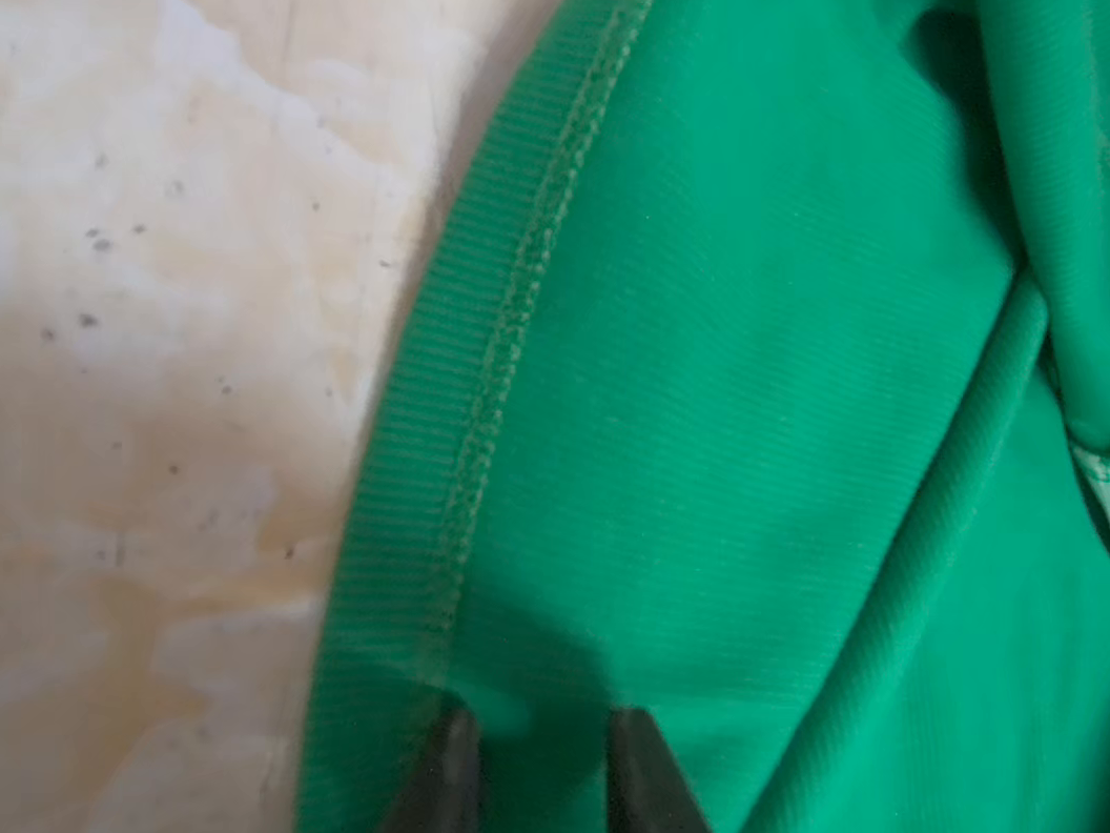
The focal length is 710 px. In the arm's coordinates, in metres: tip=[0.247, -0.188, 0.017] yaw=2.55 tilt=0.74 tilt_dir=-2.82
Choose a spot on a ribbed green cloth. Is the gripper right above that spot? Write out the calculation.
Ribbed green cloth: pixel (879, 201)
Going straight down, the gripper lands at: (534, 760)
Gap right in the image ≈ 0.062 m
Gap up in the image ≈ 0.076 m
Image right, in the arm's axes = (cos(yaw), sin(yaw)) = (cos(2.55), sin(2.55)) = (-0.830, 0.558)
Image up, in the arm's axes = (-sin(yaw), cos(yaw)) = (-0.558, -0.830)
Move = gap right · image right + gap up · image up = 0.062 · (-0.830, 0.558) + 0.076 · (-0.558, -0.830) = (-0.094, -0.028) m
New position = tip + move = (0.247, -0.188) + (-0.094, -0.028) = (0.153, -0.216) m
Length of the move = √((-0.094)² + (-0.028)²) = 0.098 m
Lined up (within 0.02 m)? 0.098 ≥ 0.02, so no
